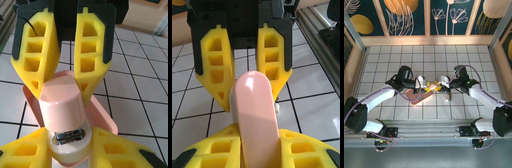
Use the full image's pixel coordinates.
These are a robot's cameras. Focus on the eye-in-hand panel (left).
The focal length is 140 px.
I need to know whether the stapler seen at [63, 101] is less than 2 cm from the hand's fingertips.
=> no
